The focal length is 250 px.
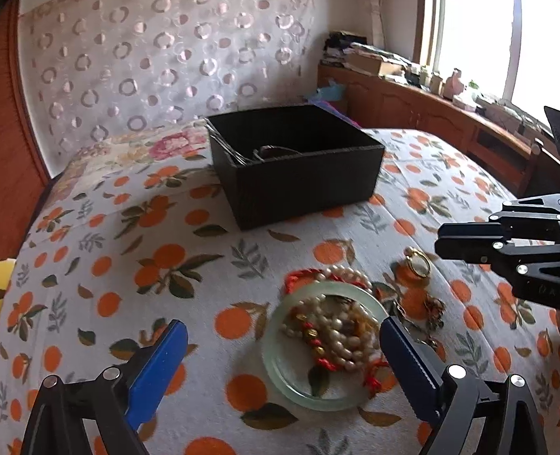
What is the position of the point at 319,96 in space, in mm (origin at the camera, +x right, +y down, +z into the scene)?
(287, -979, 1655)

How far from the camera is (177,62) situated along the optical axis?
4.807 ft

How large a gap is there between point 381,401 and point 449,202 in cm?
22.6

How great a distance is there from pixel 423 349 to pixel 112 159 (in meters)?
1.197

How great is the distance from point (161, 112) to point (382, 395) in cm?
211.1

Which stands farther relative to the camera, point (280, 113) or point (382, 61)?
point (382, 61)

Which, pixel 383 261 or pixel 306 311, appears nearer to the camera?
pixel 306 311

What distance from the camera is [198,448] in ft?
0.259

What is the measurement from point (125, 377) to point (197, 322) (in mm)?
75

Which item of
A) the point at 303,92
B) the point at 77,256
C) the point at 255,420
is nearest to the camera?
the point at 255,420

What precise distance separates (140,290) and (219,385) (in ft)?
0.283

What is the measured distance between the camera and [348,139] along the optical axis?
0.225m

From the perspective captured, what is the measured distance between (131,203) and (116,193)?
0.041 metres

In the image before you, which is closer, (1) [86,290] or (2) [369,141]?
(1) [86,290]

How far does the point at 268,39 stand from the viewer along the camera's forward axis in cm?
158.9

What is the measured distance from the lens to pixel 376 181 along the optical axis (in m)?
0.208

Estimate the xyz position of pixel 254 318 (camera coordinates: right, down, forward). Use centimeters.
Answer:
(-1.5, 5.2, 13.6)

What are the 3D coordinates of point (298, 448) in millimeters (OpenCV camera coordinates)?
(8, 103, 82)

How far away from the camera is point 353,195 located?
0.685ft

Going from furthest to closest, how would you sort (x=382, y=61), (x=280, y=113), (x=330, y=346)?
(x=382, y=61) > (x=280, y=113) > (x=330, y=346)

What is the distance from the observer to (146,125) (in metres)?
1.670

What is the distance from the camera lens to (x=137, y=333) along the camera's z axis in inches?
4.90

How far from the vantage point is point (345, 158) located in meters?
0.177
